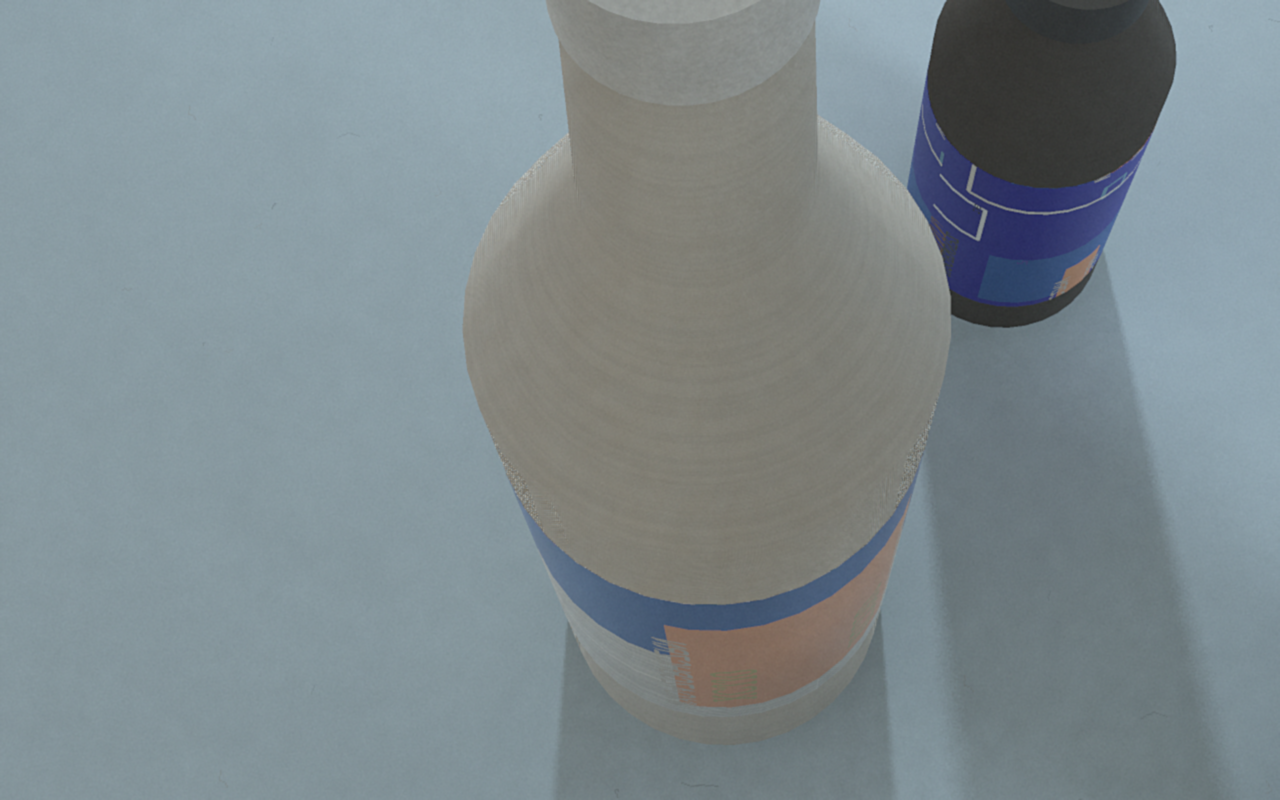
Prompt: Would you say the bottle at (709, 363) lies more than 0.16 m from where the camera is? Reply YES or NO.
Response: YES.

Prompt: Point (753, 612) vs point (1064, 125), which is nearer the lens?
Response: Point (753, 612).

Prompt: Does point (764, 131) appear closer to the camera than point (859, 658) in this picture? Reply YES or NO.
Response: YES.

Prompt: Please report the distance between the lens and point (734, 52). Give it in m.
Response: 0.20 m.

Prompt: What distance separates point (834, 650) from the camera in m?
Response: 0.40 m.

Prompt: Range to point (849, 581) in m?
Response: 0.34 m.

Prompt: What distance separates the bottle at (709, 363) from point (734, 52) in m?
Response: 0.07 m.

